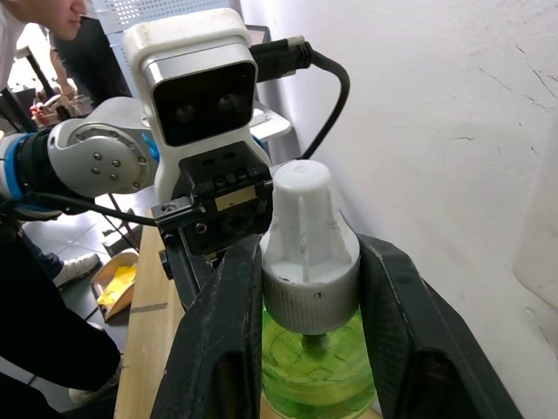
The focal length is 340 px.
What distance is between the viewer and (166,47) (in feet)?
0.396

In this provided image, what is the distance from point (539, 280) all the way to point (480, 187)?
0.324ft

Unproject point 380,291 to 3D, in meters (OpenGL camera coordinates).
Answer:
(0.022, -0.018, -0.075)

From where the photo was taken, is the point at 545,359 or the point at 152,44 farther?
the point at 545,359

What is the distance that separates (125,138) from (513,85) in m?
0.232

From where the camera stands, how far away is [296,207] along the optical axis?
8.1 centimetres

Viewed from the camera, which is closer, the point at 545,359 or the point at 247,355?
the point at 247,355

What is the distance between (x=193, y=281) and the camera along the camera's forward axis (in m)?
0.152

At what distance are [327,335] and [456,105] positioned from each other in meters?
0.211

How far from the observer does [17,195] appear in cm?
22.3

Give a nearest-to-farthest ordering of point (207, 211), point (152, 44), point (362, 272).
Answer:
point (362, 272)
point (152, 44)
point (207, 211)

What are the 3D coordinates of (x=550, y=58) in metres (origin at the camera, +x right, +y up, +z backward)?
(0.130, 0.071, -0.161)

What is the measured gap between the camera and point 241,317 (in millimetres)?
65

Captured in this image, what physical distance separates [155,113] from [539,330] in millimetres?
257

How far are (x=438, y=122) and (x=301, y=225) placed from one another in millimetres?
226

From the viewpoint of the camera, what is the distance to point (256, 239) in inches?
3.51

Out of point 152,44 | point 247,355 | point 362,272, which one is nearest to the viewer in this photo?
point 247,355

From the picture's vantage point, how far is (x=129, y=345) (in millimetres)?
379

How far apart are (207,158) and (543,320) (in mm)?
222

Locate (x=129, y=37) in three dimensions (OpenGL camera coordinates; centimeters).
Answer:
(-5.4, 6.2, -12.2)

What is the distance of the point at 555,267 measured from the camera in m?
0.141

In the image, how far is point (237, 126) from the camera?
0.162m
